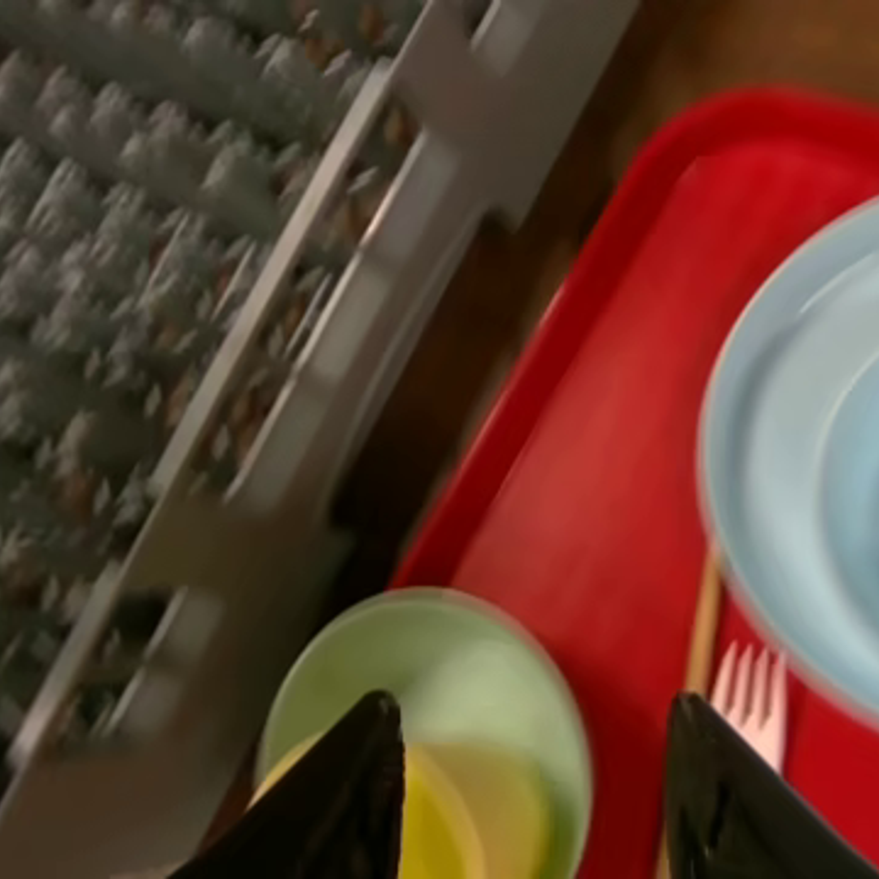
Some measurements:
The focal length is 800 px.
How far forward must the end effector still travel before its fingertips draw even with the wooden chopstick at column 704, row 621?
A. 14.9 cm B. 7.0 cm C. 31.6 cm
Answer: A
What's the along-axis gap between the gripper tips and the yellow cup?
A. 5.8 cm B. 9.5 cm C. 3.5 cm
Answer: B
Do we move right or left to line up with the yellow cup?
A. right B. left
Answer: B
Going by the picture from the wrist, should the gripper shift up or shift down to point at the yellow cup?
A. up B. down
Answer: B
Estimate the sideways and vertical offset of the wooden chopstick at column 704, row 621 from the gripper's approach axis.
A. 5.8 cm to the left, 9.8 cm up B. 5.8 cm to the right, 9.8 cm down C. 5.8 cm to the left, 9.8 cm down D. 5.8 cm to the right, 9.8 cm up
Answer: B
